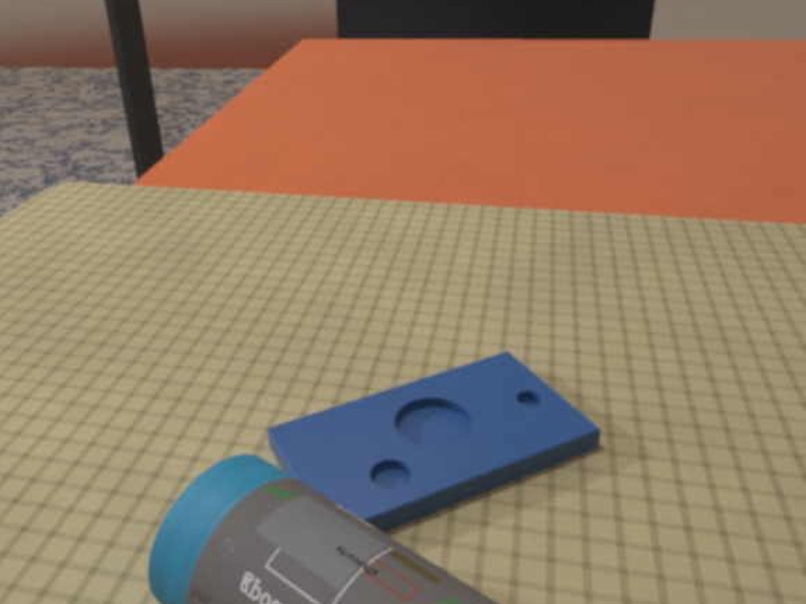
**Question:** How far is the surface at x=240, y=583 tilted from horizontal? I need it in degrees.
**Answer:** 44°

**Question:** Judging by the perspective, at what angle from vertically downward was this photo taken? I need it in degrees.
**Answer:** 60°

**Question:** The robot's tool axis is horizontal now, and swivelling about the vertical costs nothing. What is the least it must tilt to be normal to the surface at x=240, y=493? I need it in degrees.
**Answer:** 88°

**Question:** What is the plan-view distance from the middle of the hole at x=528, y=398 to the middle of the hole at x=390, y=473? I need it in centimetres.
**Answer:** 6 cm

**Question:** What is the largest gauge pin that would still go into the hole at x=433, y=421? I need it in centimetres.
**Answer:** 3 cm

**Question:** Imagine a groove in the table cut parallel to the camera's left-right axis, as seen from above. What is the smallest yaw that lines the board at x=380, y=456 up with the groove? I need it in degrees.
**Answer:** 28°

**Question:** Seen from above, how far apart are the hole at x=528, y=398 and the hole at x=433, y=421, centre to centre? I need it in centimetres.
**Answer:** 4 cm

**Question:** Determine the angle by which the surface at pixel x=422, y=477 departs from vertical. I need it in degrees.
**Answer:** 90°

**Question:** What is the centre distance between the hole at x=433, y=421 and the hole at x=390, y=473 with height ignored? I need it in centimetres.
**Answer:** 3 cm

